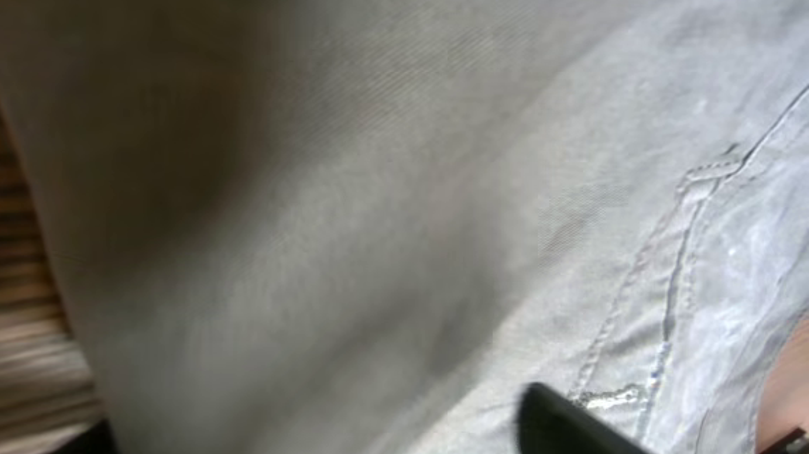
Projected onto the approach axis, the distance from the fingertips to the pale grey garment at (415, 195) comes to 2.3 centimetres.
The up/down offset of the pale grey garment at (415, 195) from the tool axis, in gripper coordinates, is 3.6 centimetres up.
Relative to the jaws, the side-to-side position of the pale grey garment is 1.3 centimetres right.
